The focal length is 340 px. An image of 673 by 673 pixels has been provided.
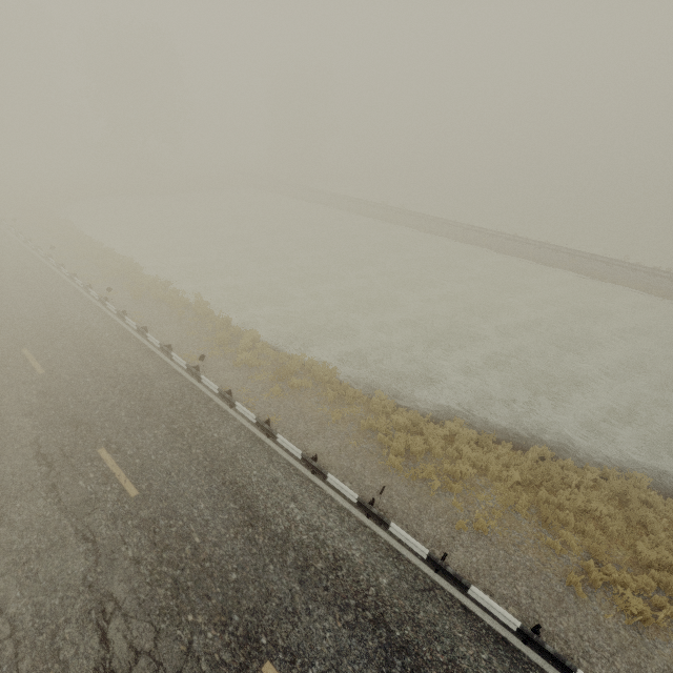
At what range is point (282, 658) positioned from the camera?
21.3ft

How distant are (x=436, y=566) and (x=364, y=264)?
75.8 ft

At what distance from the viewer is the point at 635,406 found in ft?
48.4

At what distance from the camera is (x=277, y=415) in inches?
477

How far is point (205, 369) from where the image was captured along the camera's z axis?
45.9ft

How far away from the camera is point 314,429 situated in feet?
38.5

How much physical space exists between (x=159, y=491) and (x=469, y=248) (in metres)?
32.5

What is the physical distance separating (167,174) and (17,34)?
19.9 metres

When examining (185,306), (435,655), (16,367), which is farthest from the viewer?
(185,306)

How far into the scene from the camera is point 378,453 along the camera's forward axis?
1106 cm

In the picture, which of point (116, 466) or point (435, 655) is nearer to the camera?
point (435, 655)

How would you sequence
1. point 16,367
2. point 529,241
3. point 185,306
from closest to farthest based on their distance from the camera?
point 16,367 → point 185,306 → point 529,241

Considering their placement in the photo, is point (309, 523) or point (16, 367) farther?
point (16, 367)

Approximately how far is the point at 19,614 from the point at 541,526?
40.8 ft

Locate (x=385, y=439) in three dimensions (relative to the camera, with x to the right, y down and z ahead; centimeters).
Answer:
(164, 343, 1127)

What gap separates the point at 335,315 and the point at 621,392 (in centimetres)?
1440

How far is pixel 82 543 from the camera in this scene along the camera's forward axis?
7.95m

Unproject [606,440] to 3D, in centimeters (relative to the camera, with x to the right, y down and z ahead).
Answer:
(1027, 394, 1281)

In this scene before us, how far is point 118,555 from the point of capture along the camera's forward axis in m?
7.78

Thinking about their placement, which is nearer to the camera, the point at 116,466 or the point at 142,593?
the point at 142,593
